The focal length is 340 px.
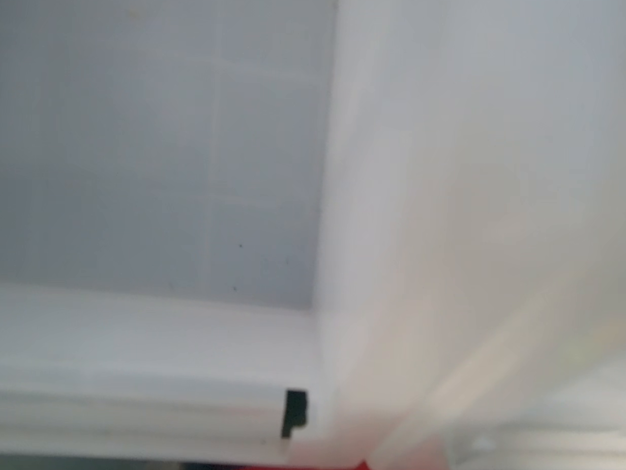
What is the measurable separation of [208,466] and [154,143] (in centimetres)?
7.7

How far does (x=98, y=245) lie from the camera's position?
0.092 metres

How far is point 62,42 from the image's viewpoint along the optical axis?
94 mm

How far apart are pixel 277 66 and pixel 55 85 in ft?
0.177

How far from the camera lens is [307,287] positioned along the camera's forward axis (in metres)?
0.094

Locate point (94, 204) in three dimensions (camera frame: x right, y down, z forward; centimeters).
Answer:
(-5.5, -0.6, 9.2)

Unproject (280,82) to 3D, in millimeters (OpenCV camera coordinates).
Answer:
(-8, -36, 96)

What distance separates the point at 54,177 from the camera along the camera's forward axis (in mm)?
92

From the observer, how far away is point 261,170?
9.4 centimetres

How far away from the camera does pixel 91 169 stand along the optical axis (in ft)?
0.303

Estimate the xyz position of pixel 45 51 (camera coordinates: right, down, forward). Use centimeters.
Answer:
(-6.4, -4.0, 9.3)

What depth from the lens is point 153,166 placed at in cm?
9.3

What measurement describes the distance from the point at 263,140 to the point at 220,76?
1.8 centimetres

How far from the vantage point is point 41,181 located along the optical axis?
0.301 feet

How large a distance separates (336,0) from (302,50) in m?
0.015

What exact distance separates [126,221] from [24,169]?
1.01 inches

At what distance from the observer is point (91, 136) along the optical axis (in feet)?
0.305
